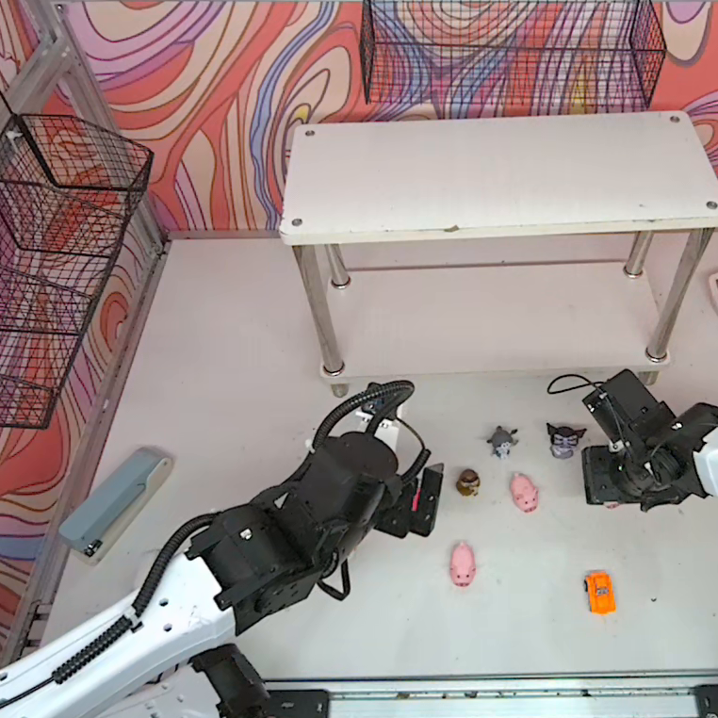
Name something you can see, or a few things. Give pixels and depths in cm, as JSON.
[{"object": "orange toy car", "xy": [597, 585], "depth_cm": 82.3}, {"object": "grey shark toy", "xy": [502, 441], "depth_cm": 93.6}, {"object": "dark purple figure toy", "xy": [562, 438], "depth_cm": 92.0}, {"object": "grey stapler", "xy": [122, 497], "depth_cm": 87.0}]
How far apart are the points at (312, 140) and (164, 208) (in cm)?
49.8
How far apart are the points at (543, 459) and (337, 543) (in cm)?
43.2
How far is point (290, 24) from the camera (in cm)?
97.7
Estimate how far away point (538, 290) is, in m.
1.075
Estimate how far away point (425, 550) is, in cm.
87.5
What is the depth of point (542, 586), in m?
0.854
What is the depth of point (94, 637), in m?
0.466
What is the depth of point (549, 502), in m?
0.918
